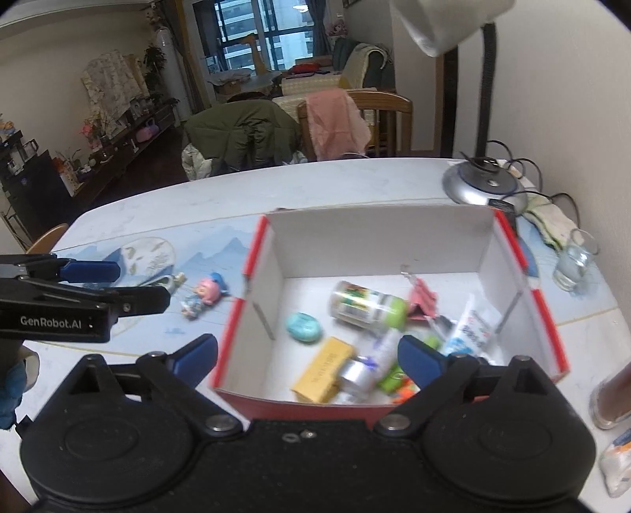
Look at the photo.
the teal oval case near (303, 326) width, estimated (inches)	1.8
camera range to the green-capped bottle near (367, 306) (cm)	30.1
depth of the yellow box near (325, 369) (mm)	271
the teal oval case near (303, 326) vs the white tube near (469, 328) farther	teal oval case
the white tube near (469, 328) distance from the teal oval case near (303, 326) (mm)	178
